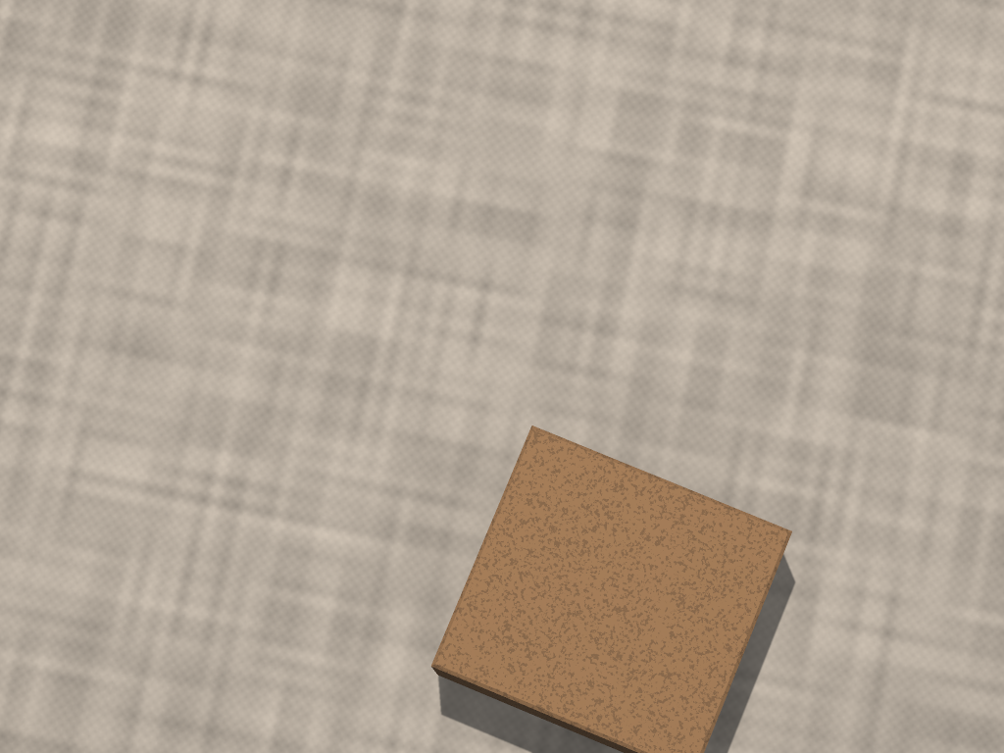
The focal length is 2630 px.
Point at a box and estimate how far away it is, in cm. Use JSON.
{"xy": [610, 600], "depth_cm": 57.7}
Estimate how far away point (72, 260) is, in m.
0.627
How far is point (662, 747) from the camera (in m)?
0.571
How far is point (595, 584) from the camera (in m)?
0.578
